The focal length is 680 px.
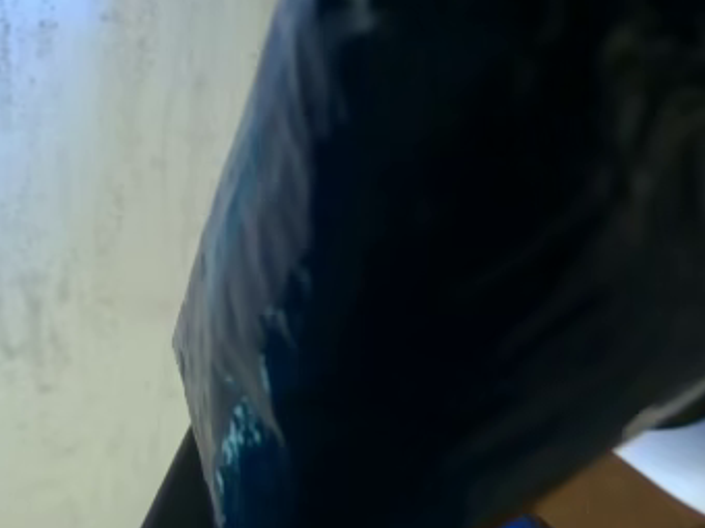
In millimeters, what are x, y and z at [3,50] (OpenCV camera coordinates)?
(-79, -48, 140)

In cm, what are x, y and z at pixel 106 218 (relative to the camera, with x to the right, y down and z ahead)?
(-7.6, -1.4, 19.8)

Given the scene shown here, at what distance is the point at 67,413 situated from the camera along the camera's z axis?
28.4 centimetres

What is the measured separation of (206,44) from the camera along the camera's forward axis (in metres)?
0.164

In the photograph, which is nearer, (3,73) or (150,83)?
(3,73)

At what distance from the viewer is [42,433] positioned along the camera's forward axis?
0.288 metres

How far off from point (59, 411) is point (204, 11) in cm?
19.8

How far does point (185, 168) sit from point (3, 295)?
7.5 cm

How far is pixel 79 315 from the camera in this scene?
0.757 ft

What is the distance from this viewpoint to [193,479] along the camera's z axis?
6.6cm

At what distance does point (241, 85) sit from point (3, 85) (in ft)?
0.204

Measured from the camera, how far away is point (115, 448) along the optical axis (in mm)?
331

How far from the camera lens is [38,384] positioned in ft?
0.838

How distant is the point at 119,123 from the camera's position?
0.171 metres

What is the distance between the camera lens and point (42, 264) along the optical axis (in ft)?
0.662

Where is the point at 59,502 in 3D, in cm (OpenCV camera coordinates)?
(-16.1, 13.1, 35.7)

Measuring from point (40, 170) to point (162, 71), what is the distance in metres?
0.044

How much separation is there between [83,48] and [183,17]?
25mm

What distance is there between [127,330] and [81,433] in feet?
0.279
